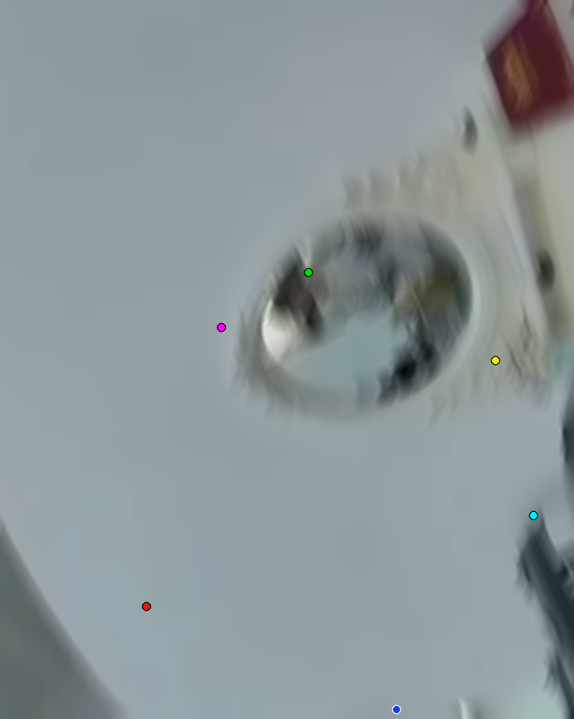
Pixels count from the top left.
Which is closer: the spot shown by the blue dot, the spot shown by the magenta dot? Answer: The spot shown by the magenta dot
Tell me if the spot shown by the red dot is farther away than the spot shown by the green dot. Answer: Yes
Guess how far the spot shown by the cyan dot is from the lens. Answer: 1.053 m
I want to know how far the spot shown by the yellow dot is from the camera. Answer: 0.952 m
